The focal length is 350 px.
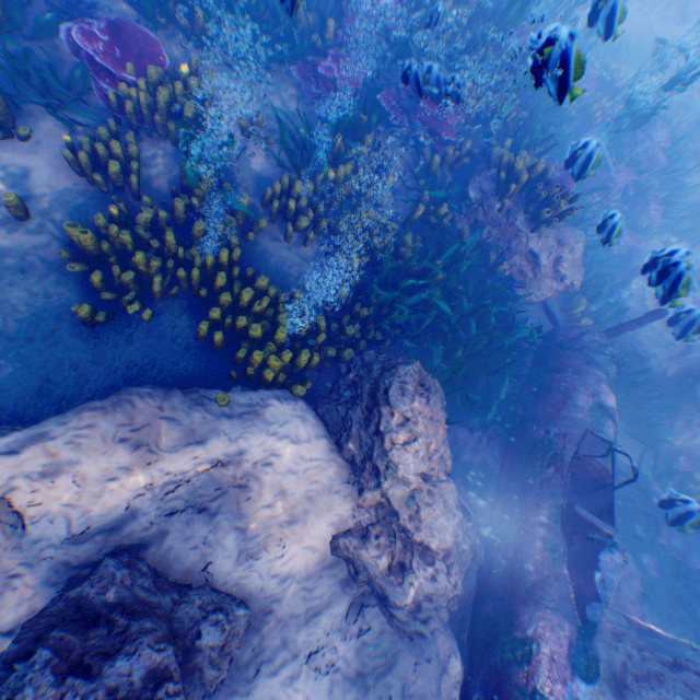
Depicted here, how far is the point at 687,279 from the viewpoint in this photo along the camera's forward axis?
373 centimetres

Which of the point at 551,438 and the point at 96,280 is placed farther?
the point at 551,438

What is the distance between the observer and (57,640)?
2484 millimetres

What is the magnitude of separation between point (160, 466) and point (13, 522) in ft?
3.93

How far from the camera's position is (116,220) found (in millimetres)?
4387

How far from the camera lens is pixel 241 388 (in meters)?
4.31

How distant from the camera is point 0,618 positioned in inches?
116

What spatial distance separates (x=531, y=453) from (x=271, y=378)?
3861 millimetres

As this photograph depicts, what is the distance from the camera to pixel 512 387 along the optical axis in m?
6.68

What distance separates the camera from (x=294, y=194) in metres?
5.60

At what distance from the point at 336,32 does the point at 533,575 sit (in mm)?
9976

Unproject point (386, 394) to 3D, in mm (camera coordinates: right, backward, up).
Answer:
(422, -4027, -510)

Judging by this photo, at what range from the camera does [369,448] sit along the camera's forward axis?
4133 millimetres

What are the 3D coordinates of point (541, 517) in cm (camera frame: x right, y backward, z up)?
(234, -427, -205)

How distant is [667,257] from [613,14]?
11.9ft

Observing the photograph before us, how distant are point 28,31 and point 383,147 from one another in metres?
5.80

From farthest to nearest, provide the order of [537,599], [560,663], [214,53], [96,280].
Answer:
[214,53], [96,280], [537,599], [560,663]

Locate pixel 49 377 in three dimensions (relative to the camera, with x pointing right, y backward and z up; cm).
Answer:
(-337, -392, -31)

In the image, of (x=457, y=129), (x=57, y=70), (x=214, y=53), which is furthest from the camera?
(x=457, y=129)

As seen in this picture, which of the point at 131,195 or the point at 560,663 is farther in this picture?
the point at 131,195

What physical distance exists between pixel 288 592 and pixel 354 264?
4298 millimetres

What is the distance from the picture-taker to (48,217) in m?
4.43

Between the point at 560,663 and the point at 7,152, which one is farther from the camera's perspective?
the point at 7,152
